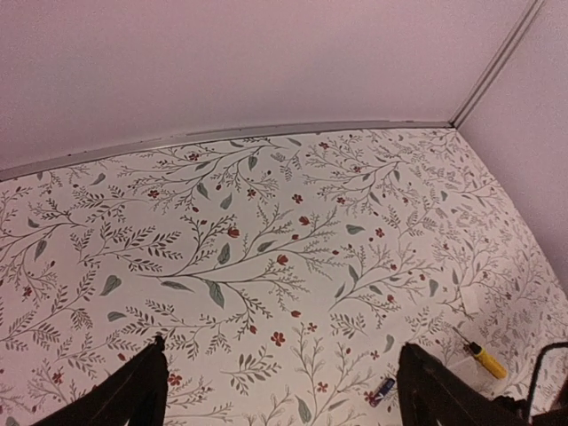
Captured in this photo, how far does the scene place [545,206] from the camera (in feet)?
1.93

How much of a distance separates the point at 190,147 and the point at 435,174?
49.9cm

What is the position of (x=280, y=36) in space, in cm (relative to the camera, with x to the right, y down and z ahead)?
(-0.1, -26.2, 40.9)

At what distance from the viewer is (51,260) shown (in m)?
0.30

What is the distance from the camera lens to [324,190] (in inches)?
19.04

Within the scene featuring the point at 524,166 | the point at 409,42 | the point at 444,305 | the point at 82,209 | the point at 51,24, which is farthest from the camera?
the point at 524,166

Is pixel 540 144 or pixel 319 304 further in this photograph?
pixel 540 144

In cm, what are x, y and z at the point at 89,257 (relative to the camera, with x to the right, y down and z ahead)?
(-24.1, 6.0, 32.4)

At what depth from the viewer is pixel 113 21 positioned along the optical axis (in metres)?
0.29

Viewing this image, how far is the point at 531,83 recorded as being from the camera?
22.08 inches

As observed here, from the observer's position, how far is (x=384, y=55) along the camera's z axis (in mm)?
511

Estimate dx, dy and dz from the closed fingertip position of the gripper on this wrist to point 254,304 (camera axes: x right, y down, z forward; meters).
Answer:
(-0.033, 0.062, 0.257)

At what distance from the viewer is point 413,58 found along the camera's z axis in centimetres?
54.0

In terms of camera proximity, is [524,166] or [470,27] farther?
[524,166]

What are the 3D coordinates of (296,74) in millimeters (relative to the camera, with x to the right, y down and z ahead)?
(26, -231, 483)

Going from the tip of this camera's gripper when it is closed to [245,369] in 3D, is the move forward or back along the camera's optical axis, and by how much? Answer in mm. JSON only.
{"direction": "forward", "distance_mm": 209}

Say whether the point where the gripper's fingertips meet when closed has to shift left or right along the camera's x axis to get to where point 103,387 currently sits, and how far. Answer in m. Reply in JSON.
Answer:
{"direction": "left", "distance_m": 0.048}

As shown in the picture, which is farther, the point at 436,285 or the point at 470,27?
the point at 470,27

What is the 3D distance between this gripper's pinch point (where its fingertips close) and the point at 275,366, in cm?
25.3

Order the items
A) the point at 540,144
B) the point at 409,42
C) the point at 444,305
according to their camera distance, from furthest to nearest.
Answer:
the point at 540,144 > the point at 409,42 > the point at 444,305

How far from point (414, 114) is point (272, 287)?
60.7cm

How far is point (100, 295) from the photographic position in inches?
11.95

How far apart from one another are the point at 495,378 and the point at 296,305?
364 millimetres

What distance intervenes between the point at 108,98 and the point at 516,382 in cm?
80.8

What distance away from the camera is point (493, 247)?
521mm

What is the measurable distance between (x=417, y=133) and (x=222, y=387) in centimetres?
67.3

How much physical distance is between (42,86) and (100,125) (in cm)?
11.8
